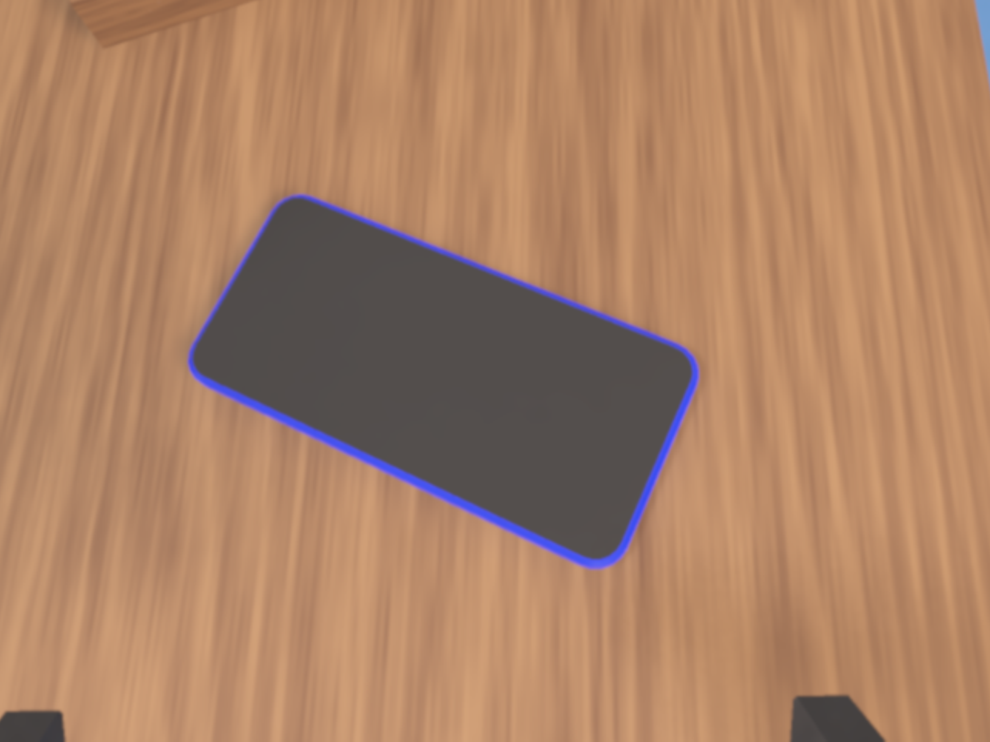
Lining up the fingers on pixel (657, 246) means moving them 3.2 inches to the right and 1.3 inches up.
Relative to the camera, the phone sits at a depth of 12.6 inches.
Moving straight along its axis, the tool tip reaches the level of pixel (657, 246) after 8.8 inches.
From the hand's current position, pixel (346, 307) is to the left.
